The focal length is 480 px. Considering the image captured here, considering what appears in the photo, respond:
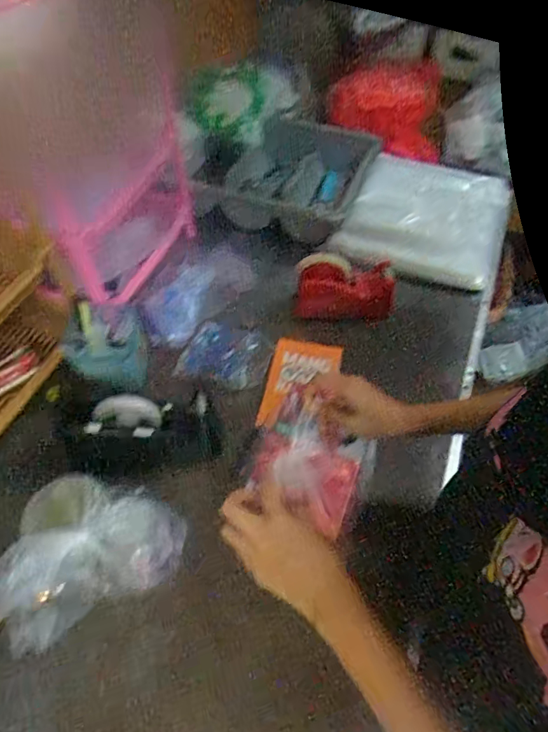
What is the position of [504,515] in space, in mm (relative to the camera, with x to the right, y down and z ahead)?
(246, 160, 514)

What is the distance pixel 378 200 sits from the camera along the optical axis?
864 millimetres

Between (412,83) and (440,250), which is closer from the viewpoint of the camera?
(440,250)

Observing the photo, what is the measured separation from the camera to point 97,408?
23.35 inches

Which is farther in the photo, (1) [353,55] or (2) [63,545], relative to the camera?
(1) [353,55]

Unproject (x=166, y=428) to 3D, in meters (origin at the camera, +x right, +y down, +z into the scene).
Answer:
(-0.138, 0.081, 0.620)

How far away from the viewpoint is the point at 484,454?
539 mm

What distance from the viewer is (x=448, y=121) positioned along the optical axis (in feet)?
3.190

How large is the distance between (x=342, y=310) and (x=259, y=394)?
20.2 centimetres

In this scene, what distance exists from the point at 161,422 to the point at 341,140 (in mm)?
710

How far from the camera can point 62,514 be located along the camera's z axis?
53.3cm

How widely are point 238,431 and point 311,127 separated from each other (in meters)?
0.670

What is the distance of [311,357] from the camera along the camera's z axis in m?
0.750

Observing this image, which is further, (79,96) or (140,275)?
(140,275)

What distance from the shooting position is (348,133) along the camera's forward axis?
0.985 metres

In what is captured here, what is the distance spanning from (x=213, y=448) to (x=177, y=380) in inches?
4.84

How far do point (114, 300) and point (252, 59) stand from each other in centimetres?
55.2

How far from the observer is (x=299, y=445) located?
553 millimetres

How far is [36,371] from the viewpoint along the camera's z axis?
0.682 meters

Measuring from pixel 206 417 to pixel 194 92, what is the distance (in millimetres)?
589

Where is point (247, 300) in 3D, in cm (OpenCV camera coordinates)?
(-4.4, -10.9, 80.6)

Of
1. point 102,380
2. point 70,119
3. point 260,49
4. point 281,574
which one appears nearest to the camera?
point 281,574

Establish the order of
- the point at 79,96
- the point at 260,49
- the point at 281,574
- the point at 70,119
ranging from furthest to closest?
1. the point at 260,49
2. the point at 70,119
3. the point at 79,96
4. the point at 281,574
